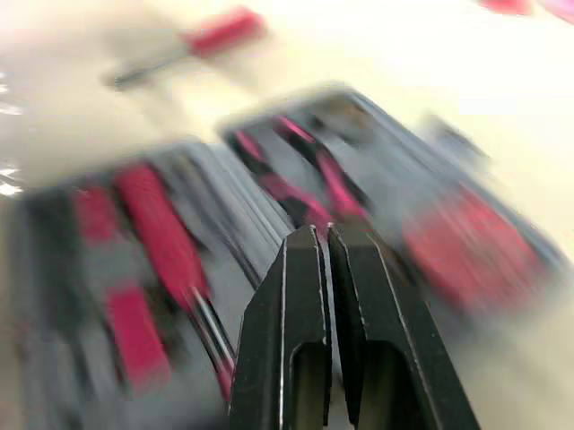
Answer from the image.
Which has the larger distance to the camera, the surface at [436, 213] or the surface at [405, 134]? the surface at [405, 134]
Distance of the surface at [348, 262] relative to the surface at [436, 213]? ~146 mm
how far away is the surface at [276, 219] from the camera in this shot ~188 mm
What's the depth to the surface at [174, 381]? ~142 mm
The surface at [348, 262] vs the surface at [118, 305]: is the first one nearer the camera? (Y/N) Y
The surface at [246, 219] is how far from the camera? ~193 mm
